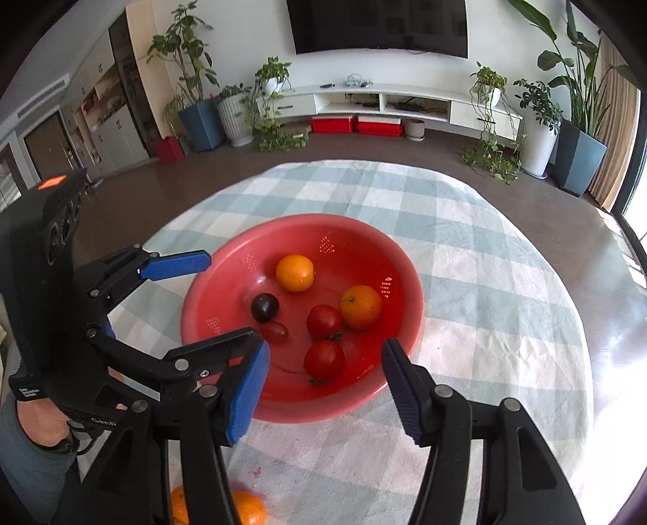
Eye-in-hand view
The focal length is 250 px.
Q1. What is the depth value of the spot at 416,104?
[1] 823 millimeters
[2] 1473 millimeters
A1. [2]

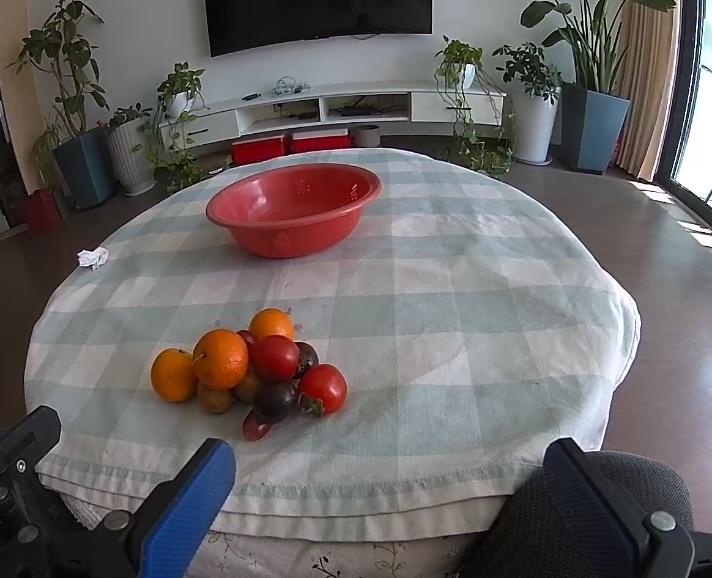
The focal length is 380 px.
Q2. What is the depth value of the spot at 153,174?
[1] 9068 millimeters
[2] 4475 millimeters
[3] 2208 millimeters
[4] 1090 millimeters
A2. [3]

